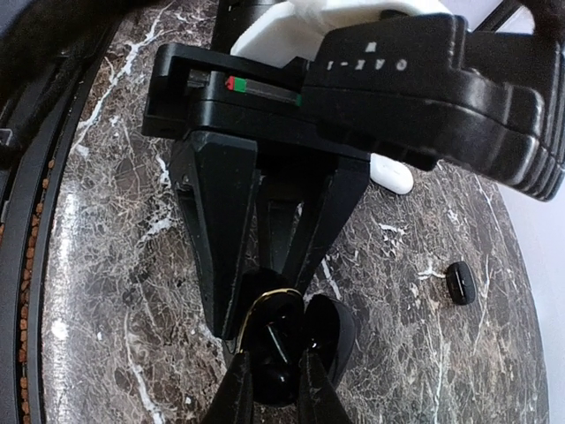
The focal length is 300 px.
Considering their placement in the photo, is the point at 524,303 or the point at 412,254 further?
the point at 524,303

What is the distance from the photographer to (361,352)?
23.3 centimetres

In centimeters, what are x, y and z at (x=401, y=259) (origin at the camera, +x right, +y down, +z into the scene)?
(13.4, 4.9, 29.8)

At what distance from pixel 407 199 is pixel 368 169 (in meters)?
0.266

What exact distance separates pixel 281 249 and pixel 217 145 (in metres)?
0.065

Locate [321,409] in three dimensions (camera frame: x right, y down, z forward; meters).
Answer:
(0.011, 0.046, 0.061)

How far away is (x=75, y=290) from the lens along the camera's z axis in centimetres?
16.7

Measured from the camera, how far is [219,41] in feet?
0.372

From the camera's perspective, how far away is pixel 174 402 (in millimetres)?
163

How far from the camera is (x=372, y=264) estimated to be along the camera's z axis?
10.97 inches

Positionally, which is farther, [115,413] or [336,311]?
[115,413]

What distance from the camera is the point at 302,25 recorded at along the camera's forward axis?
0.219ft

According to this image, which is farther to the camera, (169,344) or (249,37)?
(169,344)

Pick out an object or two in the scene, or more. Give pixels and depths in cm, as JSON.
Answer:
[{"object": "smooth white pebble-shaped case", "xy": [393, 174], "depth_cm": 31.9}]

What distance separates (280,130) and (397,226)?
263 mm

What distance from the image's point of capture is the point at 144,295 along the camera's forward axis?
0.187 metres

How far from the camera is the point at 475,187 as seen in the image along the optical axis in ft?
1.486

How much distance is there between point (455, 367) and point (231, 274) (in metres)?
0.311
